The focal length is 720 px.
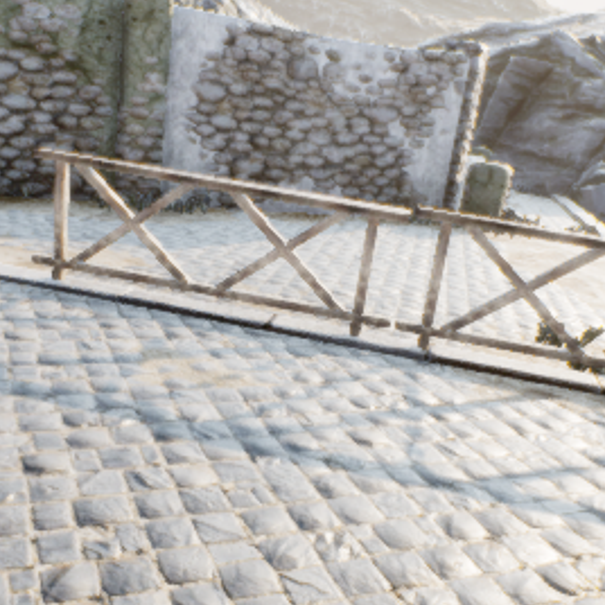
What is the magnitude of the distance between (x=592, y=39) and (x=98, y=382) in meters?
22.3

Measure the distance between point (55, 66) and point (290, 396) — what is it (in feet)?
25.1

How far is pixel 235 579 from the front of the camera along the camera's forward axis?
3138 millimetres

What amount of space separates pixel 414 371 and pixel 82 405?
2731 millimetres

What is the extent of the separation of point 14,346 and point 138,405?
1311 millimetres

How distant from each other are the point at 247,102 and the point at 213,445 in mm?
8673

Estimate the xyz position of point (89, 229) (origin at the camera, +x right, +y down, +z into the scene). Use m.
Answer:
(-2.81, -0.95, 9.40)

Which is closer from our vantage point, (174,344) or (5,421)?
(5,421)

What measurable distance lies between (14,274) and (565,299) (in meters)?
6.48

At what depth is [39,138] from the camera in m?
10.8

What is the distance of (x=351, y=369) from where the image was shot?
19.1 ft

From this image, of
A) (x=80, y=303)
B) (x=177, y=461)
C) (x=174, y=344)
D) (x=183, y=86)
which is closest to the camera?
(x=177, y=461)

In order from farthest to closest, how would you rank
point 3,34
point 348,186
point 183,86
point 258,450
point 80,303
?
point 348,186
point 183,86
point 3,34
point 80,303
point 258,450

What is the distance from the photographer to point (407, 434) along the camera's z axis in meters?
4.80

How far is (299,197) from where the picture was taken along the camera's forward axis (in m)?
6.22

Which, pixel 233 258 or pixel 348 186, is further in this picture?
pixel 348 186

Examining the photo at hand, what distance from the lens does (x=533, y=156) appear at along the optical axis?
22.0 meters

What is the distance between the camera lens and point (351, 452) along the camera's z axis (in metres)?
4.44

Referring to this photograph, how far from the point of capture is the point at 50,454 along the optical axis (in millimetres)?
3913

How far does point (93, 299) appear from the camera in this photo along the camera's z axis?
6656 mm

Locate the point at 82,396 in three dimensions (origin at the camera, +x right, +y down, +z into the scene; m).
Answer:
(-1.45, 0.62, 4.67)

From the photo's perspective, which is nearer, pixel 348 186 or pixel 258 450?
pixel 258 450

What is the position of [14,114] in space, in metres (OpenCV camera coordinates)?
(-4.23, -2.75, 10.53)
